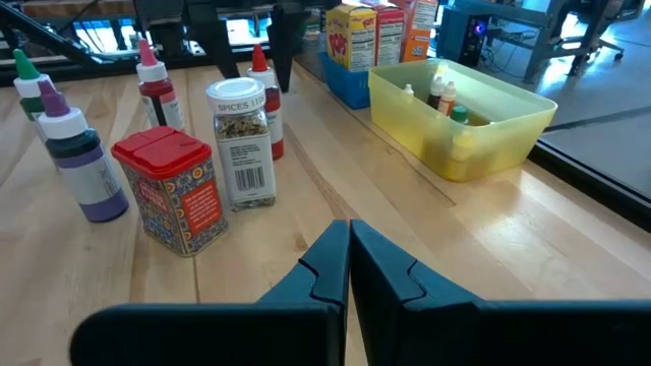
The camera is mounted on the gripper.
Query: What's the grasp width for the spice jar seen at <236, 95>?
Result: 4.1 cm
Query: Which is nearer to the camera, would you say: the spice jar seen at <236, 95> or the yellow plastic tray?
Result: The spice jar
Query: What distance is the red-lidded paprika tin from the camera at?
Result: 22.2 cm
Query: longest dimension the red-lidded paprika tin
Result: 10.0 cm
